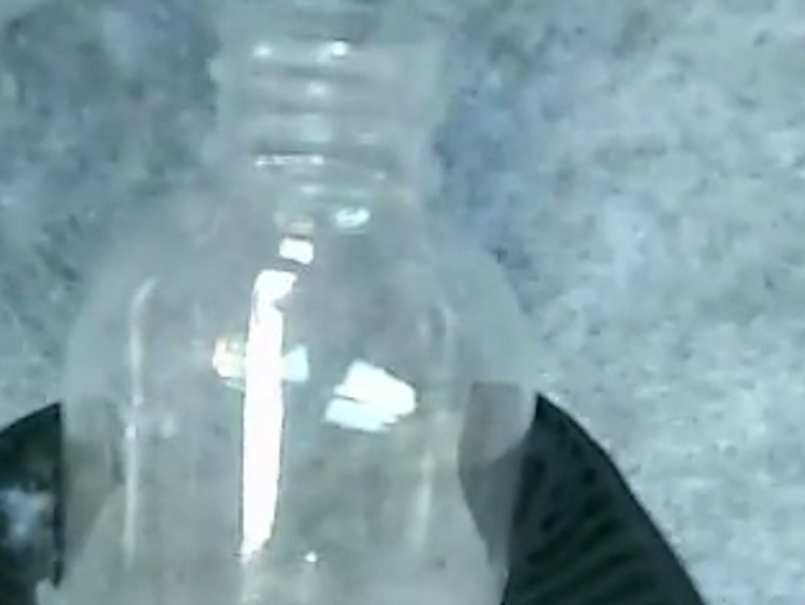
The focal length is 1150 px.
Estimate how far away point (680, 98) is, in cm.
10.9
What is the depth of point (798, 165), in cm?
11.1
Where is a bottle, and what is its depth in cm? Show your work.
Position in the image: (301, 393)
Edge pixels: (64, 409), (528, 423)
Size in the image = √((528 - 64)² + (423 - 409)²) = 464 px
Actual size ≈ 4.6 cm
Depth = focal length · actual size / size in the image = 1150 · 4.6 / 464 = 11.4 cm
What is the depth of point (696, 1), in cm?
10.4
